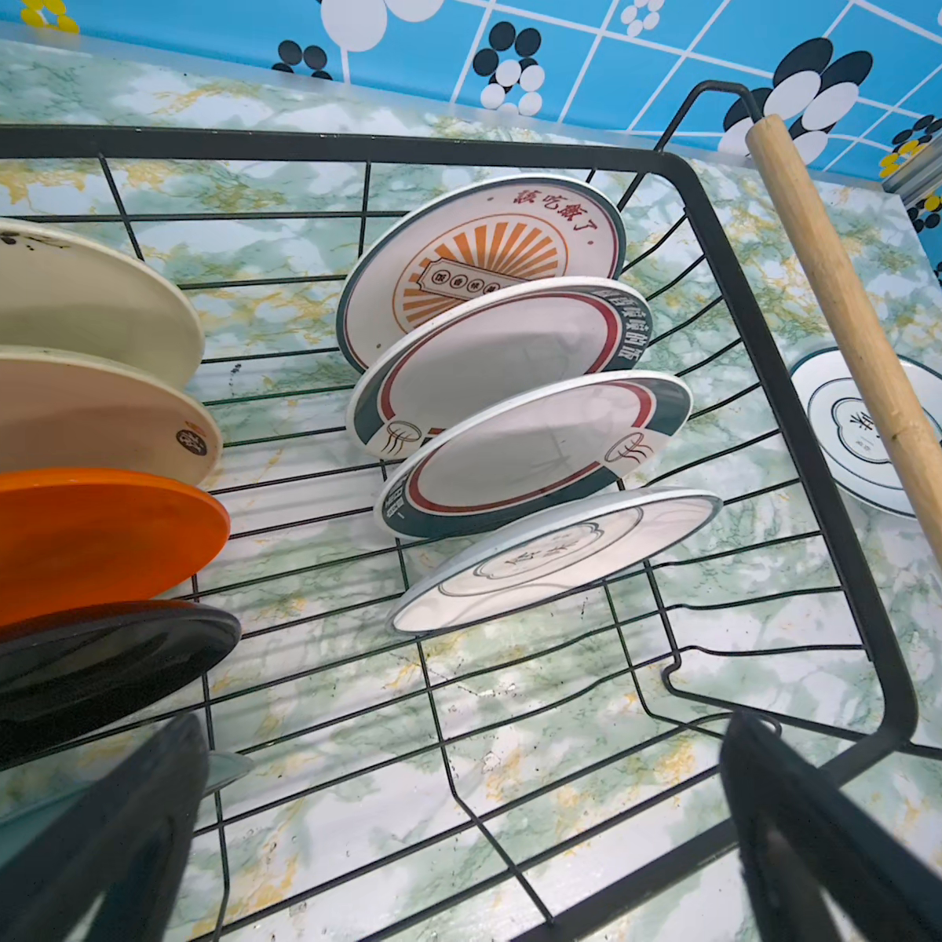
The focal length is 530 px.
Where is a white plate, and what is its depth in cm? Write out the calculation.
Location: (530, 227)
Edge pixels: (339, 306), (611, 204)
Size in the image = sqrt((611 - 339)**2 + (306 - 204)**2) = 290 px
Real size ~ 15.2 cm
Depth = focal length * real size / size in the image = 530 * 15.2 / 290 = 27.8 cm
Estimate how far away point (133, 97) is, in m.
0.41
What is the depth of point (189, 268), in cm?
37.4
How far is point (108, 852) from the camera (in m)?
0.07
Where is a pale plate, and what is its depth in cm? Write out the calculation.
Location: (587, 417)
Edge pixels: (375, 508), (691, 397)
Size in the image = sqrt((691 - 375)**2 + (508 - 397)**2) = 335 px
Real size ~ 17.1 cm
Depth = focal length * real size / size in the image = 530 * 17.1 / 335 = 27.1 cm
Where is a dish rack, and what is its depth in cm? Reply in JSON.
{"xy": [618, 897], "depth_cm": 18.5}
